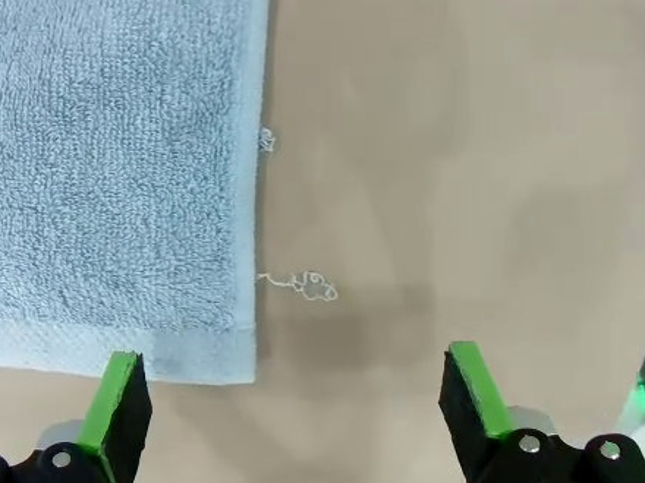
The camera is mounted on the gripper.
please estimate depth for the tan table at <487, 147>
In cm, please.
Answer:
Looks like 15cm.
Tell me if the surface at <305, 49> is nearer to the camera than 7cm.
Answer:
no
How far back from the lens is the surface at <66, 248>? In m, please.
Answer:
Approximately 0.14m.
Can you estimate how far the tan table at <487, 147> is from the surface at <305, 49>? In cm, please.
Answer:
Around 6cm, point to point.
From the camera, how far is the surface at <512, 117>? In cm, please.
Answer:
Close to 15cm.
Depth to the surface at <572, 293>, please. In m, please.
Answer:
Estimated at 0.17m.
